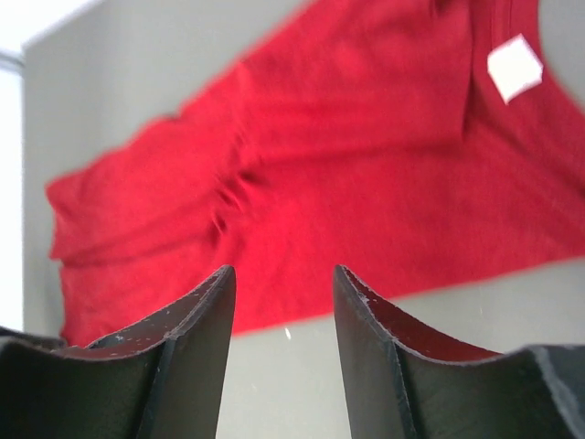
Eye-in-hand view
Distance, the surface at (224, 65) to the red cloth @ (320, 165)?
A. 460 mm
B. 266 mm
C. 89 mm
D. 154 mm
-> D. 154 mm
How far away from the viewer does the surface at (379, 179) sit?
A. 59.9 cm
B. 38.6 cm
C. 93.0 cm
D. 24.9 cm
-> D. 24.9 cm
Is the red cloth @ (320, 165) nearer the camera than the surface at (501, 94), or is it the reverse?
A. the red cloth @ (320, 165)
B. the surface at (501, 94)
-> B. the surface at (501, 94)
